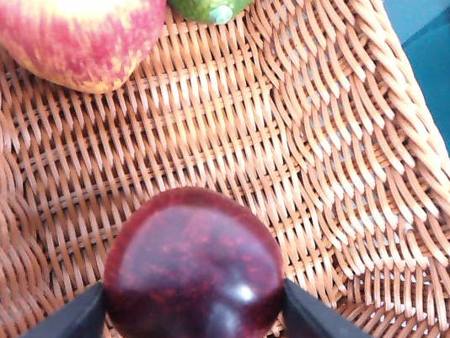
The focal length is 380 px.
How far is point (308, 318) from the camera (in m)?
0.096
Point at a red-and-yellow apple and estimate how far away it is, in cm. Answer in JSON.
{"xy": [74, 34], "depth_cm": 13.3}
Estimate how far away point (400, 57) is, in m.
0.150
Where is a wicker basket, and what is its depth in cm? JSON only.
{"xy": [172, 132], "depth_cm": 19.0}
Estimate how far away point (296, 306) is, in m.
0.103
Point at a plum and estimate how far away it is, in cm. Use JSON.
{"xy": [192, 279], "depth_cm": 11.4}
